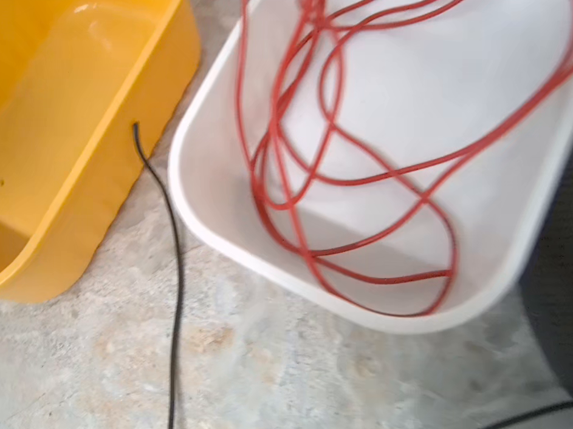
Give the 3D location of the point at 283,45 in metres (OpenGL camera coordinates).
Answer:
(-0.004, 0.098, -0.264)

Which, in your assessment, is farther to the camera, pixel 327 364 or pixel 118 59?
pixel 118 59

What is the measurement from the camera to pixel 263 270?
177 millimetres

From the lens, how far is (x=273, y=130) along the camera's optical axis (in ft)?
0.848

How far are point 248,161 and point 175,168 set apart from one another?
0.195ft

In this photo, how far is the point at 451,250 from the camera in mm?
228

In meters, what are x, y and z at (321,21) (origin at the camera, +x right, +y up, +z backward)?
(0.020, 0.117, -0.278)

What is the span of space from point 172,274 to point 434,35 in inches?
8.69

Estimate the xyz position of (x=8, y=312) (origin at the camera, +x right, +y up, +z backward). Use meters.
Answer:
(-0.187, -0.061, -0.254)

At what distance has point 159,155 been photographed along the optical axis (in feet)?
0.920

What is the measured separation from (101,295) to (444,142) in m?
0.228

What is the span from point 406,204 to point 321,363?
3.83 inches

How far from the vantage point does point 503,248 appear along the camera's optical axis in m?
0.175

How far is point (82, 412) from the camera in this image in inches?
8.91

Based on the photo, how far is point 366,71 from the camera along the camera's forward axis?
279mm

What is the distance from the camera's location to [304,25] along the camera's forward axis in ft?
0.905

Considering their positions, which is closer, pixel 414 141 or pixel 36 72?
pixel 414 141

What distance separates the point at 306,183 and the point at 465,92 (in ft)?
0.358

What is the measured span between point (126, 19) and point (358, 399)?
30.8 centimetres

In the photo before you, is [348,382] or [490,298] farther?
[348,382]

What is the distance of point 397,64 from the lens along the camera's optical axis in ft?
0.910

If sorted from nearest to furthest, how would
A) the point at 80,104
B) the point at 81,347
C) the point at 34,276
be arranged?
the point at 34,276 → the point at 81,347 → the point at 80,104

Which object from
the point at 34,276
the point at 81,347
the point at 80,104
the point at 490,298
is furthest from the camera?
the point at 80,104
